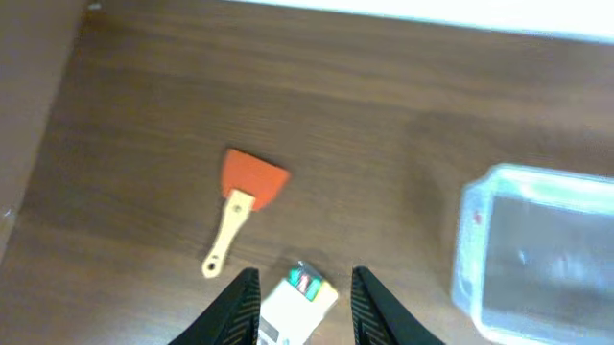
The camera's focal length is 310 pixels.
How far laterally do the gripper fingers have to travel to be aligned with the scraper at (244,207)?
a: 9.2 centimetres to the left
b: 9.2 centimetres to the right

a

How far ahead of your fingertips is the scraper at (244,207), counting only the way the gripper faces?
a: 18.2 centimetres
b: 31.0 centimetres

b

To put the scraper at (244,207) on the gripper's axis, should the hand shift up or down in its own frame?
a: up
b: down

b

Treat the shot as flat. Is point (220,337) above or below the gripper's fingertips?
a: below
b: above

a

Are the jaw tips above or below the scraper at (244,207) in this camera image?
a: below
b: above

a

